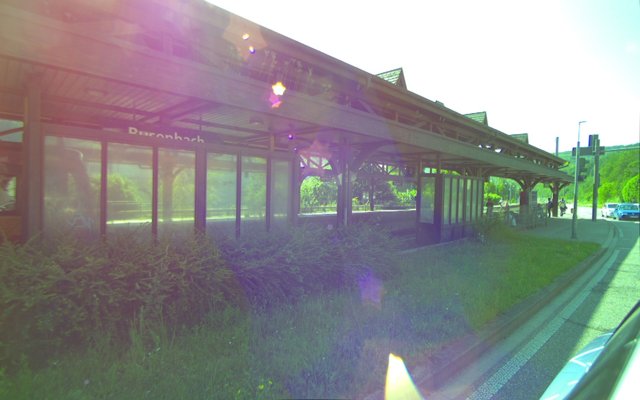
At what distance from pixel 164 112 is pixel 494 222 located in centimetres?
1004

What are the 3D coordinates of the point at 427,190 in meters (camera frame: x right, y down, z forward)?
(3.70, -0.20, 10.94)

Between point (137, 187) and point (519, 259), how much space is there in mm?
7588

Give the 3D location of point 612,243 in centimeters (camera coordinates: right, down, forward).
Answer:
(1035, 160, 1154)

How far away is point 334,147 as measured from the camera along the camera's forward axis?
389 inches

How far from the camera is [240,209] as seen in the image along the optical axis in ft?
17.5

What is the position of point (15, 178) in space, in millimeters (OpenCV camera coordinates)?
(-9376, -529, 10323)

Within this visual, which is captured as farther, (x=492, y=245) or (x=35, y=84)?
(x=492, y=245)

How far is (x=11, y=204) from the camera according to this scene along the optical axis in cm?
1021

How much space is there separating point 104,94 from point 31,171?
1.43m

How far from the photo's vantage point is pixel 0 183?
10030 mm

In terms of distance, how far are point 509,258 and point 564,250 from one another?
228cm

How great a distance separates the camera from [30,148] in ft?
11.6

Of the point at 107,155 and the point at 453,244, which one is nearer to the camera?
the point at 107,155

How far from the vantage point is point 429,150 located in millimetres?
10077

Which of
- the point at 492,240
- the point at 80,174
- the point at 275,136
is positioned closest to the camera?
the point at 80,174

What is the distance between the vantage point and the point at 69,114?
5.98 metres

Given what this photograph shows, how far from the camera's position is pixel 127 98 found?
4756mm

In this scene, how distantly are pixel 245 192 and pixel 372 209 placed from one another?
28.4 m

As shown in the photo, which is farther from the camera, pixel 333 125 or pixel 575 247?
pixel 575 247

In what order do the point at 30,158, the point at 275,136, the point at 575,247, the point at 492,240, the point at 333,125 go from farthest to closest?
1. the point at 492,240
2. the point at 575,247
3. the point at 275,136
4. the point at 333,125
5. the point at 30,158

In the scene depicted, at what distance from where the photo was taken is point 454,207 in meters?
11.3

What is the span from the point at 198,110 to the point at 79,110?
1.96m
